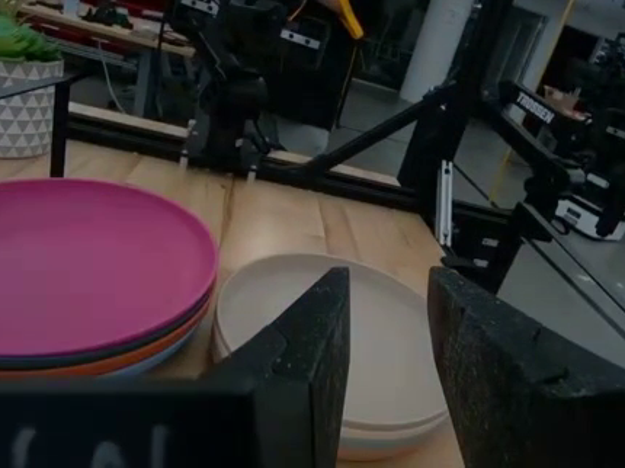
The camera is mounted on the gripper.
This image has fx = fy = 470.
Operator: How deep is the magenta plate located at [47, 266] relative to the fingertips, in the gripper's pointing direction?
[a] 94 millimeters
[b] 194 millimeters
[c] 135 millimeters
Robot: b
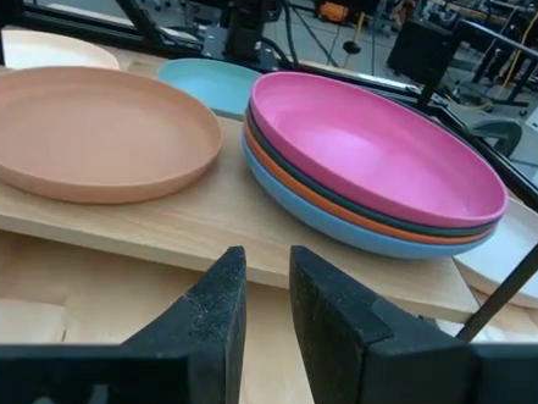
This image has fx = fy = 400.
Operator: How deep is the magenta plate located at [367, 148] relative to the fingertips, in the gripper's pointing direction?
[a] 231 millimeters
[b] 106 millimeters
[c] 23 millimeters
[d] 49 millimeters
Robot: a
